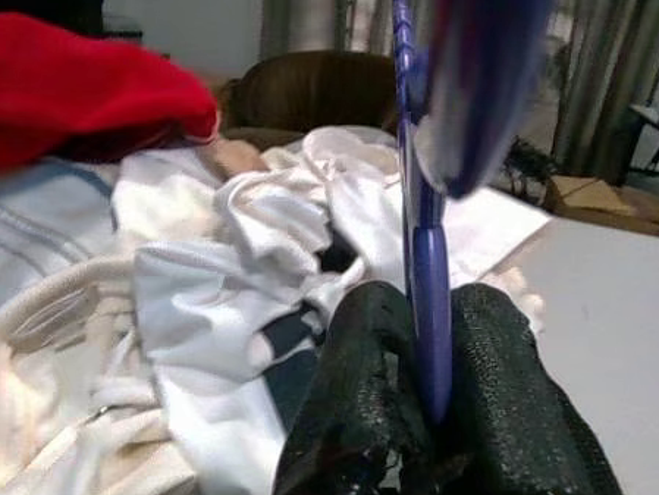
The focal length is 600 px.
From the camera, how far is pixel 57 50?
32.3 centimetres

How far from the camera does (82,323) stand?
26.9cm

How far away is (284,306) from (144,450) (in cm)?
7.6

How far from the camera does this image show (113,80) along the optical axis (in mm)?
340

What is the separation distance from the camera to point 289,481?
0.195ft

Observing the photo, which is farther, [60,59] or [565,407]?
[60,59]

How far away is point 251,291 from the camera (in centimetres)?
24.8

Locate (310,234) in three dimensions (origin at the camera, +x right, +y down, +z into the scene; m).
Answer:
(-0.008, -0.006, 0.264)

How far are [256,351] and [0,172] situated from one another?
18.5 centimetres

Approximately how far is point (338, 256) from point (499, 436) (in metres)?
0.217

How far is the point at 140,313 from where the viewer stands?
0.244m

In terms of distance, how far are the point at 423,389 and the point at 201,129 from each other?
0.328 m

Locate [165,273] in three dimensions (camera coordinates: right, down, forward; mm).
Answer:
(-66, 11, 246)

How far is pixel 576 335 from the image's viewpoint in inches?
17.19

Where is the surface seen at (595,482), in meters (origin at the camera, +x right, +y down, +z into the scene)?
(0.027, 0.024, 0.057)

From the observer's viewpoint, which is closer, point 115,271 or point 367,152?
point 115,271

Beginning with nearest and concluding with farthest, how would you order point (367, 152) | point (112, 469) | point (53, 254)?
1. point (112, 469)
2. point (53, 254)
3. point (367, 152)

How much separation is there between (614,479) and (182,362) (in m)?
0.194

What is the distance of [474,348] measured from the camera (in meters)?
0.070

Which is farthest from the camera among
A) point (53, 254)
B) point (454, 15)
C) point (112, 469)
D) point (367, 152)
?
point (367, 152)

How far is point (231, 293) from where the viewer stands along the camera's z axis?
0.813 feet

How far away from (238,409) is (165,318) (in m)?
0.048

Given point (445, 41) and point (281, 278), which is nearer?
point (445, 41)
